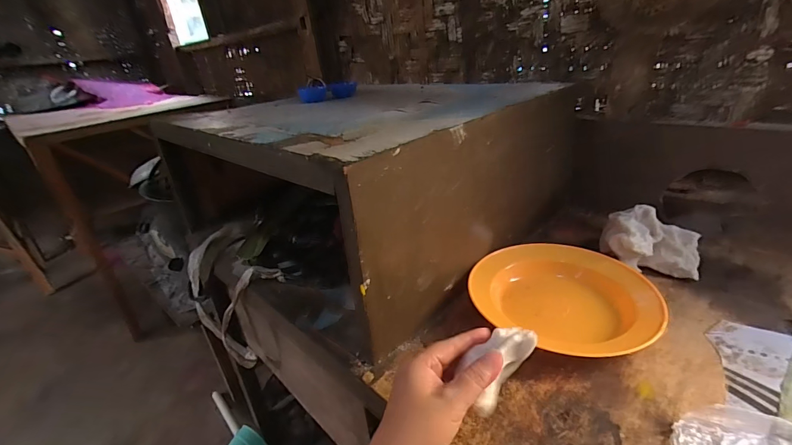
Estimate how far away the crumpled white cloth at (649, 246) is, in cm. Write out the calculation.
Opposite edges: (603, 228), (699, 276)
Physical span ≈ 15.6 cm
Span in the image = √((699 − 603)² + (276 − 228)²) = 107 px
Focal length ≈ 370 px
Distance from the camera = focal length × physical span / span in the image = 370 × 15.6 / 107 = 53.9 cm
